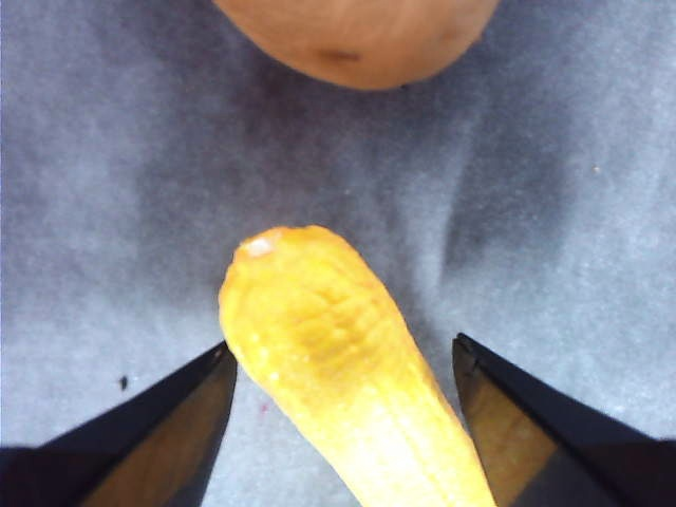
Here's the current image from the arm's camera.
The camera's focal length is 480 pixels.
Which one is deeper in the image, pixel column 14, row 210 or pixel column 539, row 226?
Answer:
Pixel column 539, row 226 is more distant.
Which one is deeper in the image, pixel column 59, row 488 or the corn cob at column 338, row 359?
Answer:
The corn cob at column 338, row 359 is more distant.
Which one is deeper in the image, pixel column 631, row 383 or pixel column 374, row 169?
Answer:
Pixel column 631, row 383 is more distant.
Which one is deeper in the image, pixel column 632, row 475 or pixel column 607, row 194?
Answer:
Pixel column 607, row 194 is more distant.
